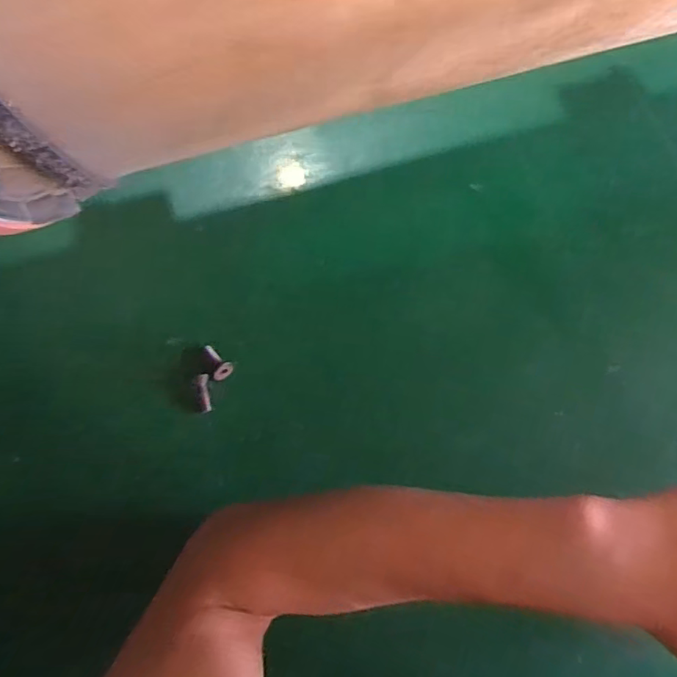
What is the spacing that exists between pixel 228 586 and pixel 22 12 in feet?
0.920

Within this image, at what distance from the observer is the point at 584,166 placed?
0.528 metres

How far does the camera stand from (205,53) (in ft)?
0.585

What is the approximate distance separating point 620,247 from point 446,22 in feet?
1.248

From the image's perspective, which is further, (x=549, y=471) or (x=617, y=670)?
(x=549, y=471)

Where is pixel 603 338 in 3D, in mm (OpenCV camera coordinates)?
(223, 0, 469)

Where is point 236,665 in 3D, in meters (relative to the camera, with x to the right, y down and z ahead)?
(-0.055, 0.176, 0.300)

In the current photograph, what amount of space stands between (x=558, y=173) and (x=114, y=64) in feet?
1.494

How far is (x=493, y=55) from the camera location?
0.728 feet

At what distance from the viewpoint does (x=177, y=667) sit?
0.289 m

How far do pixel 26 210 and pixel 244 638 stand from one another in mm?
245

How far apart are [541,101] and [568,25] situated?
36.0cm

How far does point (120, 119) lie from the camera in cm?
20.0

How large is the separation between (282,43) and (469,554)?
0.241 m

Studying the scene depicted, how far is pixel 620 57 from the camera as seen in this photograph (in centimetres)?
56.3

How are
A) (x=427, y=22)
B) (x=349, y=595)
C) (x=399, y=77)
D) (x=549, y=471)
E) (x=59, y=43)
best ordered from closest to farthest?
(x=59, y=43) < (x=427, y=22) < (x=399, y=77) < (x=349, y=595) < (x=549, y=471)

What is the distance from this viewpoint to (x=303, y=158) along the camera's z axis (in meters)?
0.561

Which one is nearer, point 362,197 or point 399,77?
point 399,77

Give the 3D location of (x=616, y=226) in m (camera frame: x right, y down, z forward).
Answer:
(0.254, -0.102, 0.510)

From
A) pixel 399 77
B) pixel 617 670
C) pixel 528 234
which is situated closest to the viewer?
pixel 399 77

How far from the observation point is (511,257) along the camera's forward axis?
51.4cm

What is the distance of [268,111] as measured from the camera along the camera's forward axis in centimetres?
22.9

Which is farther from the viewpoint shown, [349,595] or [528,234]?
[528,234]
